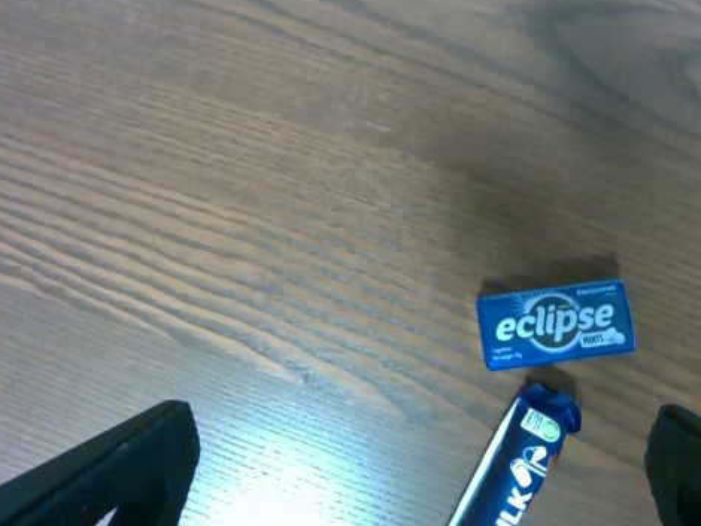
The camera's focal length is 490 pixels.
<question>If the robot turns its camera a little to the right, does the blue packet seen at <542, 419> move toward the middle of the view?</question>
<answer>yes</answer>
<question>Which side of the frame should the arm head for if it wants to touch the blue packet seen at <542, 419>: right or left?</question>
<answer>right</answer>
